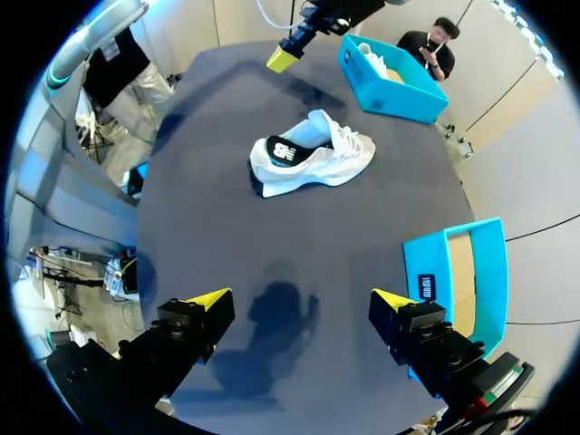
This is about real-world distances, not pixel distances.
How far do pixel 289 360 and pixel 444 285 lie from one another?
338mm

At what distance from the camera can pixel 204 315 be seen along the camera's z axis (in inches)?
2.63

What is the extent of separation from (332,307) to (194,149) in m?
0.500

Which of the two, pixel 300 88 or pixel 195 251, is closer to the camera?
pixel 195 251

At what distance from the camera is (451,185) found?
0.474 meters

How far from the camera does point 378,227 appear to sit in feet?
1.341

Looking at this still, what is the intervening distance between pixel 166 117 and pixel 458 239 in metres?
0.985

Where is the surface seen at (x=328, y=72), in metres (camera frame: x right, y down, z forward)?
(0.094, -0.552, 0.538)

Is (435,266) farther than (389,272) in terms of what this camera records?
No

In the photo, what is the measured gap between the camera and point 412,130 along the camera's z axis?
50.6 centimetres

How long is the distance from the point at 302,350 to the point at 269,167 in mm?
362

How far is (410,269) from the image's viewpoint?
1.221ft

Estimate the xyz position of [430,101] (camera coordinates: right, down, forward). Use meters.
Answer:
(0.408, -0.391, 0.416)

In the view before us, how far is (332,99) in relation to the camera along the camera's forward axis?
496mm

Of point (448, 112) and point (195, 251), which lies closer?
point (195, 251)

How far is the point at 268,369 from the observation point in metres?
0.311

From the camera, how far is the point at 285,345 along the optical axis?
329 millimetres
